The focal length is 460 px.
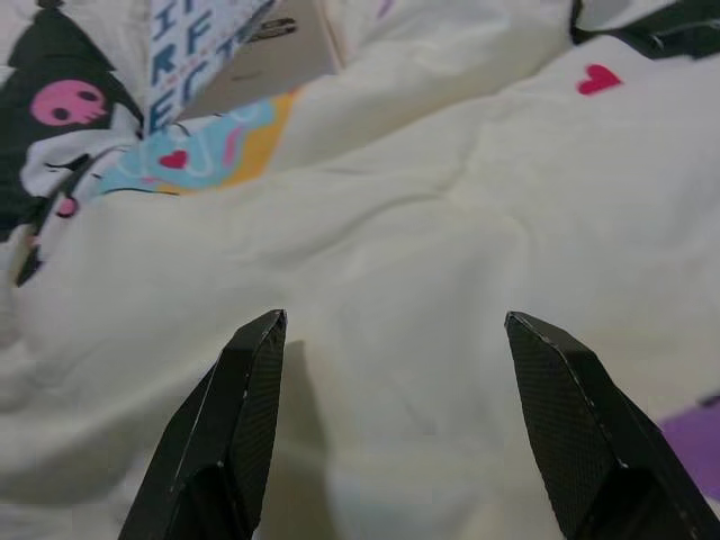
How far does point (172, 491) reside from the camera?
64 millimetres

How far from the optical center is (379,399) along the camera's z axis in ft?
0.38

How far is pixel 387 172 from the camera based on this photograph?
167 mm

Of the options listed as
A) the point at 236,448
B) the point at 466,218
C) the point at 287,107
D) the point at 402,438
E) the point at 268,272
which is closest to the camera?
the point at 236,448

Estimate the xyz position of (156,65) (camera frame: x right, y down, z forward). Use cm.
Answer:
(-14.5, -14.5, 32.6)

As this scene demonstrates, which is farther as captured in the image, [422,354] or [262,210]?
[262,210]

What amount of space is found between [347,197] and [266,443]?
88 millimetres

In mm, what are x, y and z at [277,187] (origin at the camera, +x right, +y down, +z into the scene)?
(-29, -28, 158)

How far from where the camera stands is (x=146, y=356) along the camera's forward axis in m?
0.12

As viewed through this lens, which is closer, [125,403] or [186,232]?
[125,403]

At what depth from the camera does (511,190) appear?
175 mm

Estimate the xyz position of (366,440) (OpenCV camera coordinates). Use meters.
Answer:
(0.001, 0.042, 0.113)

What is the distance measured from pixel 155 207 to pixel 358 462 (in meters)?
0.10

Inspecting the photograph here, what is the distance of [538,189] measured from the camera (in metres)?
0.18

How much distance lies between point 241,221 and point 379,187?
0.157 ft

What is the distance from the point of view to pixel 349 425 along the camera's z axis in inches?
4.49

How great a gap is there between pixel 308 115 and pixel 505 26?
139 millimetres

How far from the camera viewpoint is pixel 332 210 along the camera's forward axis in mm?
147

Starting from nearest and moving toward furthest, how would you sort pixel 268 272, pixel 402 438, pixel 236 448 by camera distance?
pixel 236 448, pixel 402 438, pixel 268 272

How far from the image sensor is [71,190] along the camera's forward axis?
0.716 feet

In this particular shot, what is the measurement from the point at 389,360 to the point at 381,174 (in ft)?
0.24

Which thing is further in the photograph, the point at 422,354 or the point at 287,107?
the point at 287,107

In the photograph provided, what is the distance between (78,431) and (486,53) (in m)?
0.25
